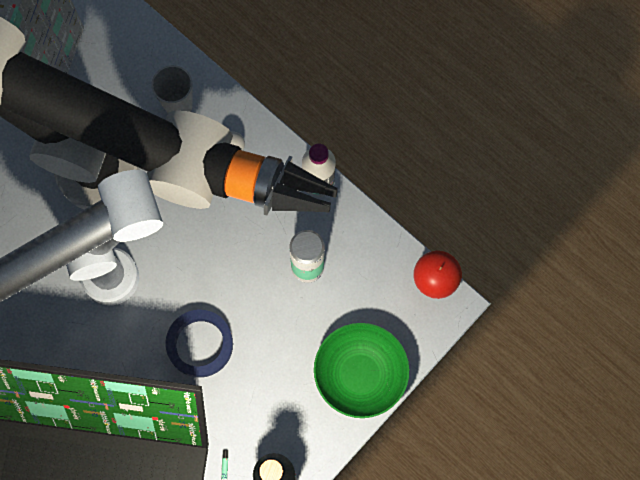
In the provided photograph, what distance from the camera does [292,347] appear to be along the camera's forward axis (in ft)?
5.486

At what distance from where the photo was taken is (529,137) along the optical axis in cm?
276.8

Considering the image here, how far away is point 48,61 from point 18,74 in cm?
30.9

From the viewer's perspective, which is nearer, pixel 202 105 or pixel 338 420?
pixel 338 420

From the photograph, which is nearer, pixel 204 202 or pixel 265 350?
pixel 204 202

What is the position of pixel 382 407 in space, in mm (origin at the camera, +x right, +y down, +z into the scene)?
(96, 258, 1618)

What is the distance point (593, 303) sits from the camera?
2.651 m

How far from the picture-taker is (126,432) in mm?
1603

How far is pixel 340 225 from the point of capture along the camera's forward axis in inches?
67.94

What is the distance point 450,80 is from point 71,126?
155.6 cm

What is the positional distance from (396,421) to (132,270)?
1.099 meters

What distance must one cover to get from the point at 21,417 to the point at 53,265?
0.317 m

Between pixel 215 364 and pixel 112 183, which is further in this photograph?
pixel 215 364

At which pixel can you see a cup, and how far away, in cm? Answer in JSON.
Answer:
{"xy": [173, 88], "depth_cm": 176.4}

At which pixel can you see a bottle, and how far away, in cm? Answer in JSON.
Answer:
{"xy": [320, 164], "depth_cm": 161.7}

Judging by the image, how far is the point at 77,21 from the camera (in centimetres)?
177.6

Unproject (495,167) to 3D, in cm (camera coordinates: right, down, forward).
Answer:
(45.9, -19.0, 274.5)

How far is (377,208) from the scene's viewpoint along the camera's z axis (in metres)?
1.734

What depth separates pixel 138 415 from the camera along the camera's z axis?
5.052 ft
